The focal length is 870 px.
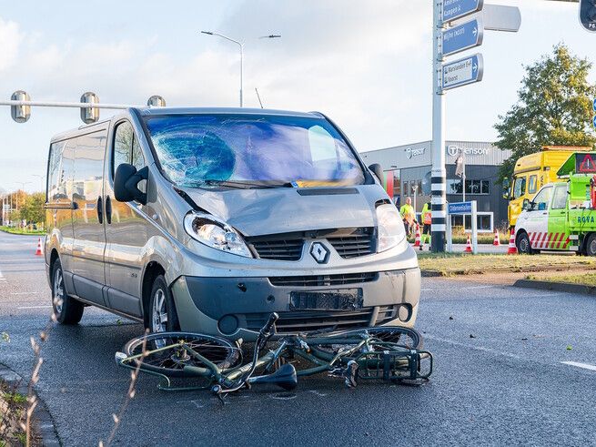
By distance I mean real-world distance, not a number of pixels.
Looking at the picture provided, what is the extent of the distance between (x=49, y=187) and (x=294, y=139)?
4388mm

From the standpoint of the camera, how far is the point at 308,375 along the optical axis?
590cm

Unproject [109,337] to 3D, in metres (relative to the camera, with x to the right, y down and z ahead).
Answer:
(-1.83, 1.11, 8.48)

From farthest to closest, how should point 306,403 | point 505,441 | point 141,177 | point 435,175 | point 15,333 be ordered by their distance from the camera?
point 435,175
point 15,333
point 141,177
point 306,403
point 505,441

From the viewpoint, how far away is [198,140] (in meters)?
6.83

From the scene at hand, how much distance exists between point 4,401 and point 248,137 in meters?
2.86

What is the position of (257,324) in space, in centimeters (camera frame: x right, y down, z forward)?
(-27, 67, 580)

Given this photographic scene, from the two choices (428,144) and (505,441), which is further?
(428,144)

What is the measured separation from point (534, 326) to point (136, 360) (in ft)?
15.8

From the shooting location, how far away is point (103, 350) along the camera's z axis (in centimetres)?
761

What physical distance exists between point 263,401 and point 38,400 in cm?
142

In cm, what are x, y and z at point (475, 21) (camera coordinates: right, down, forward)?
(403, -459, 1970)

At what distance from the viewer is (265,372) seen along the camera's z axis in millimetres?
5842

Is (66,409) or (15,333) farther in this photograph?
(15,333)

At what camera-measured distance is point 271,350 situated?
5.68 meters

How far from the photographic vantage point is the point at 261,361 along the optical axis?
18.2 ft

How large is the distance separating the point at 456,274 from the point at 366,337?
10246mm

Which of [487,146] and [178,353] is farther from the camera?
[487,146]

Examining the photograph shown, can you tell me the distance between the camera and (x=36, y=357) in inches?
107

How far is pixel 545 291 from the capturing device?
12909 millimetres

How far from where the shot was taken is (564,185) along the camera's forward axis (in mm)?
22961

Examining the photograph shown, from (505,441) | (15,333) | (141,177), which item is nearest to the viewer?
(505,441)

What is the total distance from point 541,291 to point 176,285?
27.1 feet
